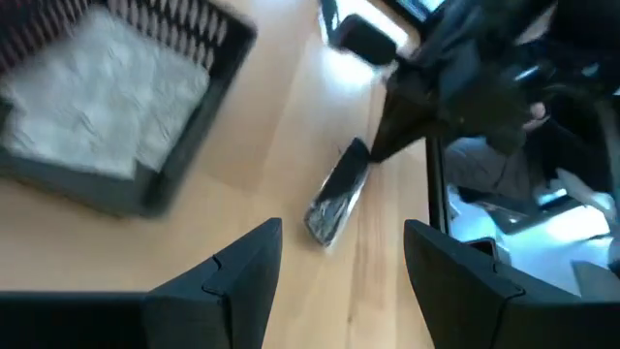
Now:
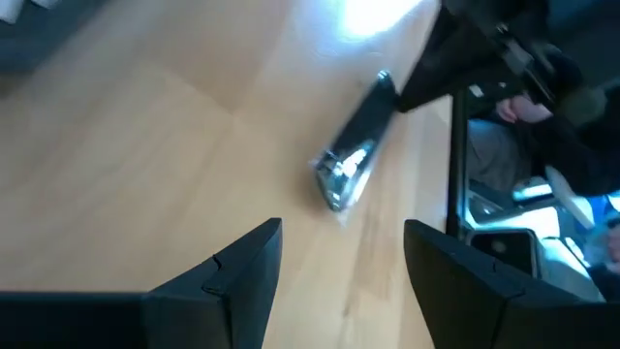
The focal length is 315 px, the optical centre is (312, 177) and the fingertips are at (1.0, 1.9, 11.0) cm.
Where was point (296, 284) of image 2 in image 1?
[305, 307]
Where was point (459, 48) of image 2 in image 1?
[403, 115]
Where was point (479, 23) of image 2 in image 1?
[411, 98]
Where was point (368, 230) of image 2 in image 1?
[360, 256]
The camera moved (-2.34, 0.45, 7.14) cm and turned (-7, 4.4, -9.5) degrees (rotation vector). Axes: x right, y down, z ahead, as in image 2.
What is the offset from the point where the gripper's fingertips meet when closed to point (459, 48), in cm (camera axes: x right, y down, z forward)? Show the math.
Same point in image 1: (403, 115)
Lens distortion: small
Without the rotation = (403, 115) rotated by (7, -4.4, 9.5) degrees = (392, 90)
Parallax in x = 392 − 459 = -67 px
Pixels from centre = 392 − 312 = 80 px
Depth = (focal length × move right − pixels from centre × move ahead) ÷ parallax = (315 × (-2.34) − 80 × 7.14) ÷ (-67) = (-737.1 − 571.2) ÷ (-67) = -1308.3 ÷ (-67) = 19.5 cm
Right of the camera = (x − centre x) × depth ÷ focal length = (459 − 312) × 19.5 ÷ 315 = 9.1 cm
Down from the camera = (y − centre y) × depth ÷ focal length = (48 − 177) × 19.5 ÷ 315 = -8.0 cm
From the fingertips = (right, down, depth) − fingertips = (9.1, -8.0, 19.5) − (1.0, 1.9, 11.0) = (8.1, -9.9, 8.5) cm
Would closing now pinch that exact spot? no
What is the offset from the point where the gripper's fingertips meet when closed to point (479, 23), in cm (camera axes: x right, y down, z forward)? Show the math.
Same point in image 1: (411, 98)
Lens distortion: small
Without the rotation = (411, 98) rotated by (7, -4.4, 9.5) degrees = (403, 74)
Parallax in x = 403 − 479 = -76 px
Pixels from centre = 403 − 312 = 91 px
Depth = (focal length × move right − pixels from centre × move ahead) ÷ parallax = (315 × (-2.34) − 91 × 7.14) ÷ (-76) = (-737.1 − 649.74) ÷ (-76) = -1386.84 ÷ (-76) = 18.2 cm
Right of the camera ≈ 9.7 cm
Down from the camera ≈ -9.1 cm
From the fingertips = (right, down, depth) − fingertips = (9.7, -9.1, 18.2) − (1.0, 1.9, 11.0) = (8.7, -11.0, 7.2) cm
Would closing now pinch that exact spot? no
